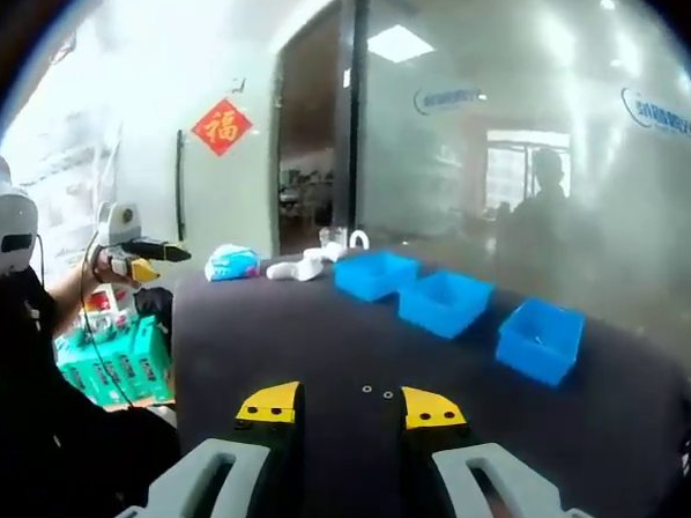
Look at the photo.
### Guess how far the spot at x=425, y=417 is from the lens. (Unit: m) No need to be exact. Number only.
0.07

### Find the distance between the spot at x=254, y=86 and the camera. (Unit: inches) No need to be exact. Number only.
55

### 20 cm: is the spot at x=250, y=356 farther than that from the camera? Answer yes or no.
yes

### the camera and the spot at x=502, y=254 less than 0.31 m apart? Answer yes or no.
no

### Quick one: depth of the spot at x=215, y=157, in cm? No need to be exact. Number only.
144

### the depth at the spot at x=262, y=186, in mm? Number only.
1661

